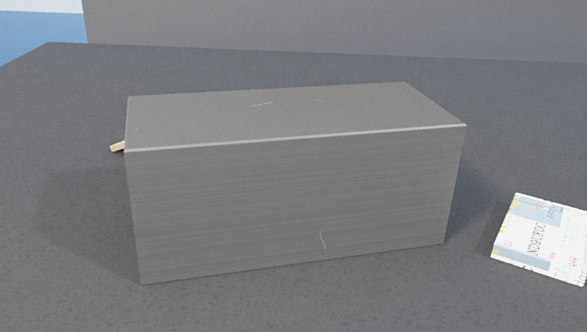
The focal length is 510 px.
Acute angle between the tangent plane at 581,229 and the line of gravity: 90 deg
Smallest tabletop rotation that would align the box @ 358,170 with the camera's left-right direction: 15 deg
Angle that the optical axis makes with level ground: 27 deg
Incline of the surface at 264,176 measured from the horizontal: 90 deg
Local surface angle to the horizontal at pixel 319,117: 0 deg
